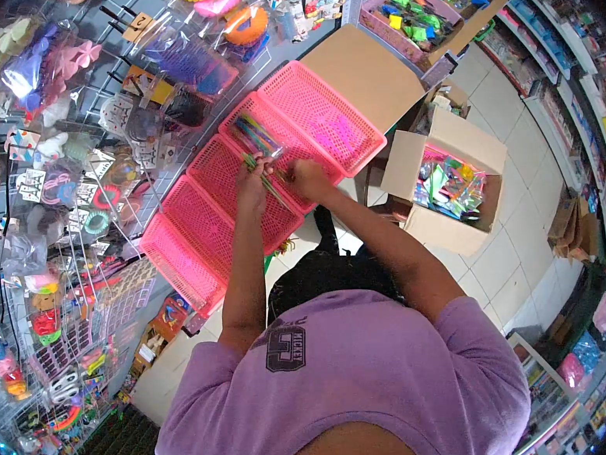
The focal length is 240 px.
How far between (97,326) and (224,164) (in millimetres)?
800

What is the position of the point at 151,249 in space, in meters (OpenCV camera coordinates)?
(-0.463, 0.065, 0.627)

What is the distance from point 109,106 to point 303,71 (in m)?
0.467

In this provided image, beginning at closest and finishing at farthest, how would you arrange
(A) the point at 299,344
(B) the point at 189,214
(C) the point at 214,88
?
1. (A) the point at 299,344
2. (C) the point at 214,88
3. (B) the point at 189,214

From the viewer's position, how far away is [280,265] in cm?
128.3

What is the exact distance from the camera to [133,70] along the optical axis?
0.671 ft

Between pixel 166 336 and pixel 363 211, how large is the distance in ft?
5.137

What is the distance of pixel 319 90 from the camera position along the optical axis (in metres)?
0.533

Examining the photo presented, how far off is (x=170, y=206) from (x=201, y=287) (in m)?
0.251

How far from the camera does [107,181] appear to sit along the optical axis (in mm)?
280

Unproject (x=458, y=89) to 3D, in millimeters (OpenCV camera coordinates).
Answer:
(911, -801, 1005)

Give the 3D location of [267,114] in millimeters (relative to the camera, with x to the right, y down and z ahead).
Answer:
(-88, -284, 551)

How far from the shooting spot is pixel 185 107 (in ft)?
1.126

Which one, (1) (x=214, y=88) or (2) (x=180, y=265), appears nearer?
(1) (x=214, y=88)

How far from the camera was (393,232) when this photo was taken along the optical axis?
388mm

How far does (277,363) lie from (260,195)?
296 mm

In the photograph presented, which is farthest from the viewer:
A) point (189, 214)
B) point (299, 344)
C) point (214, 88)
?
point (189, 214)

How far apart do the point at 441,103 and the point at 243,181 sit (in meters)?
1.171

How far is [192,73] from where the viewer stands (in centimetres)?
25.8

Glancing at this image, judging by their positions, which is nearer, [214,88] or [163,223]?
[214,88]

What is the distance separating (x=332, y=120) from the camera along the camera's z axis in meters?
0.545

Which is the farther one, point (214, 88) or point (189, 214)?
point (189, 214)

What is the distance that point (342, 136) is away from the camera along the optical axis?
54.5 centimetres
